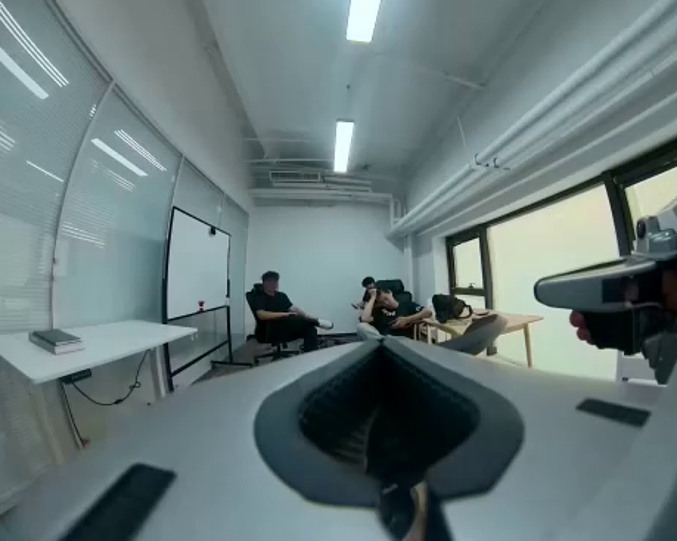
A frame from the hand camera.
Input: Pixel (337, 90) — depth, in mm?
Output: approx. 2084 millimetres
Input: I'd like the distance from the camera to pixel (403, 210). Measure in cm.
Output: approx. 380.2 centimetres
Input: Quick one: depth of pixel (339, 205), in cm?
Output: approx. 408.4 centimetres
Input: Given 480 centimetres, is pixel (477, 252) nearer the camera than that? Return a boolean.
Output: true
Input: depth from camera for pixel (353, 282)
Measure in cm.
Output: approx. 391.4 centimetres
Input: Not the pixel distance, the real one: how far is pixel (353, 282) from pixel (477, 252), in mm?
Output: approx. 2089 millimetres
